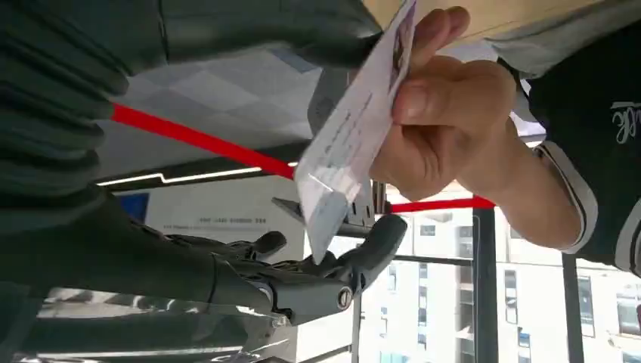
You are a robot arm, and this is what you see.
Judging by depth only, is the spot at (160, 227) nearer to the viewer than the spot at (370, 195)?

nope

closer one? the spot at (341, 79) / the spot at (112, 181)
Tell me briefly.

Closer: the spot at (341, 79)

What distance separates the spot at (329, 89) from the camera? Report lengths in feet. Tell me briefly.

Looks like 4.4 ft.

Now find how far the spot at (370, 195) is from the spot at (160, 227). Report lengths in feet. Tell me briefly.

~13.1 ft

